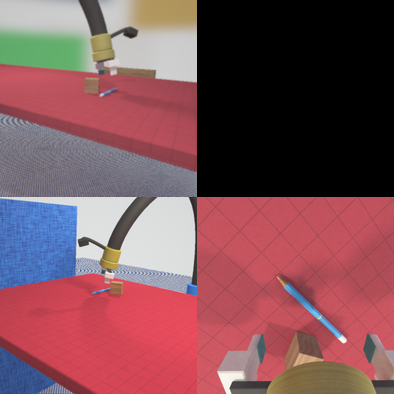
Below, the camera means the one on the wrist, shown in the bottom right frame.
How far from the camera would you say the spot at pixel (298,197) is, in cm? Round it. 17 cm.
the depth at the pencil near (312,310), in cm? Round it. 20 cm.
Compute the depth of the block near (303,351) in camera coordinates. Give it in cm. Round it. 18 cm.
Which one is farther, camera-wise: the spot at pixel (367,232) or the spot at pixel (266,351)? The spot at pixel (266,351).
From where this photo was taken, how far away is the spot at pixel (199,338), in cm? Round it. 21 cm.
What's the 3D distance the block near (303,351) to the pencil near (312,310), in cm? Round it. 5 cm.
